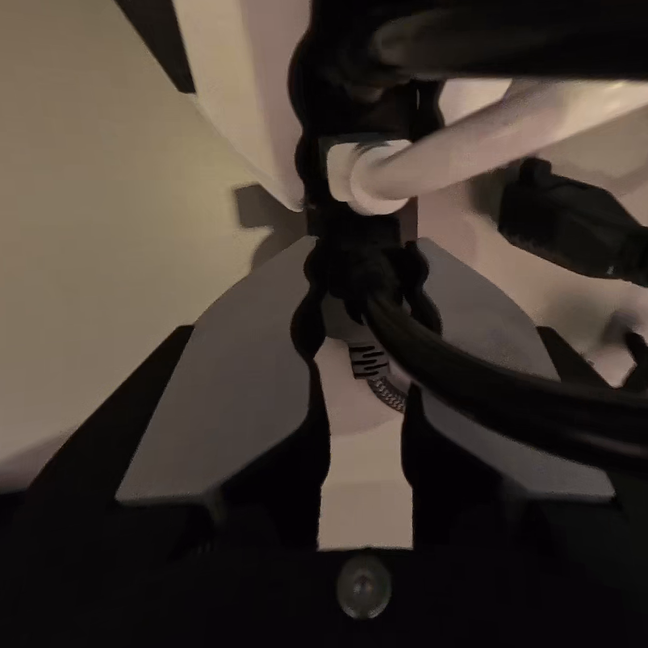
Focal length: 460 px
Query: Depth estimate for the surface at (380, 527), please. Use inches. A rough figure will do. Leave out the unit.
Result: 10
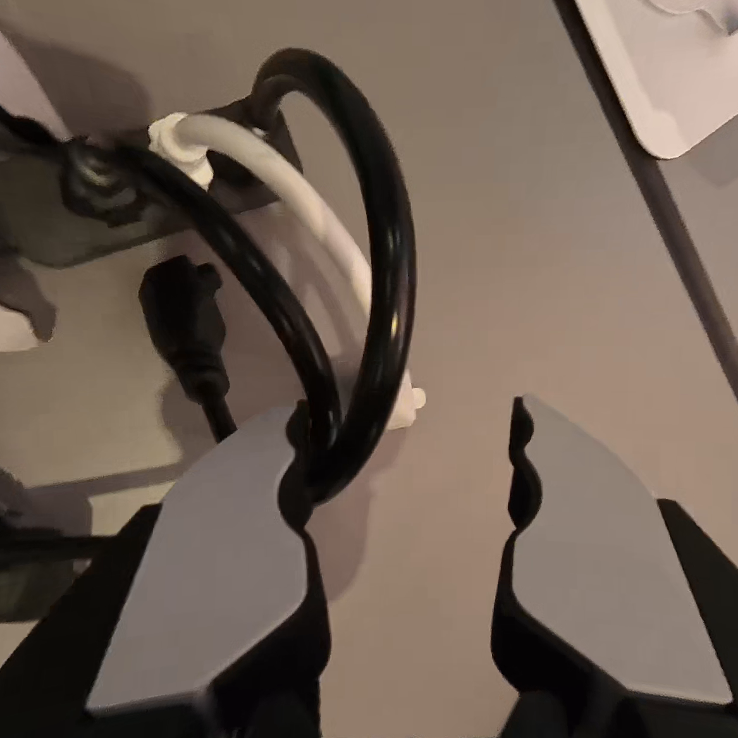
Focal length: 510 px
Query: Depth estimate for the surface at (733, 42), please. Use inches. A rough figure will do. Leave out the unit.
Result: 14
